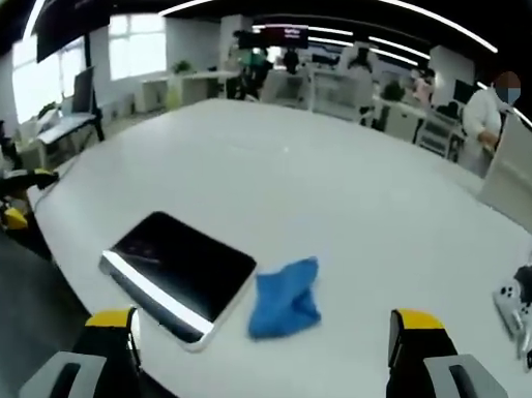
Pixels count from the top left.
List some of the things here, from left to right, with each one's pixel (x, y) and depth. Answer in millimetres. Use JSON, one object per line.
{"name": "green potted plant", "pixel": [181, 67], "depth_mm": 3412}
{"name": "black tablet", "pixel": [185, 278], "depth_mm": 286}
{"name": "blue cloth", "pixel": [285, 306], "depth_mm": 240}
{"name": "green potted plant", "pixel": [393, 91], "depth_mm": 2320}

